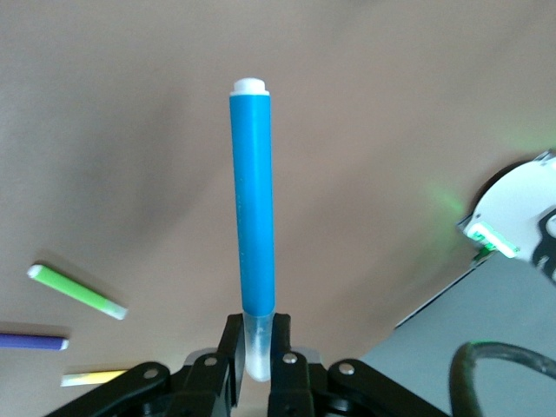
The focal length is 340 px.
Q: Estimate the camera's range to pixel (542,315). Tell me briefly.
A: Looking through the camera, pixel (542,315) is about 26.5 in away.
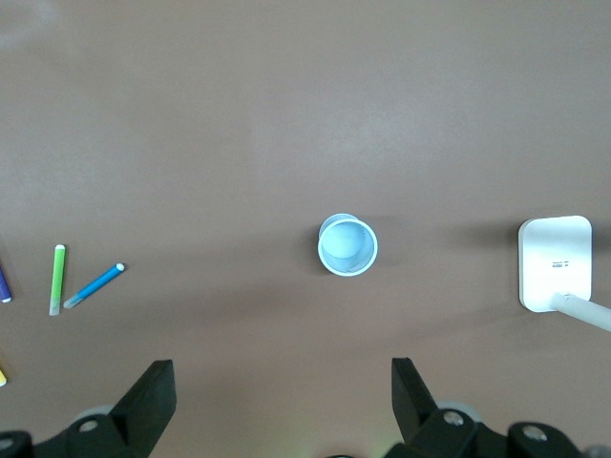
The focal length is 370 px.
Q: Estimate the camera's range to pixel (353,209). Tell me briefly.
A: Looking through the camera, pixel (353,209) is about 25.7 in away.
